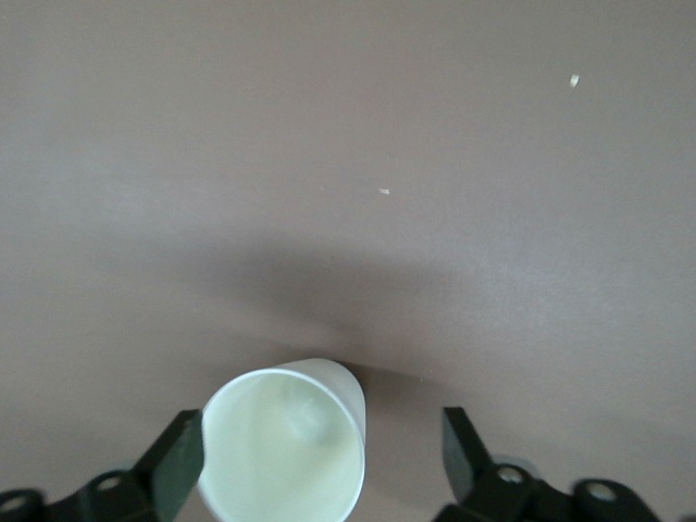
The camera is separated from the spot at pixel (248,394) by 210 mm.
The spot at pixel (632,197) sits 231 mm from the camera.
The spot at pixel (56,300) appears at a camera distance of 291 mm.
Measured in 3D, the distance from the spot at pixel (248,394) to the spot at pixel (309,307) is 68 mm.
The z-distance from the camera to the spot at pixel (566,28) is 242 mm.
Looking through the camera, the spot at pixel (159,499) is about 113 mm away.
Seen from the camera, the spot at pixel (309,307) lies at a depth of 259 mm.
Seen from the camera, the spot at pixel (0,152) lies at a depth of 304 mm.
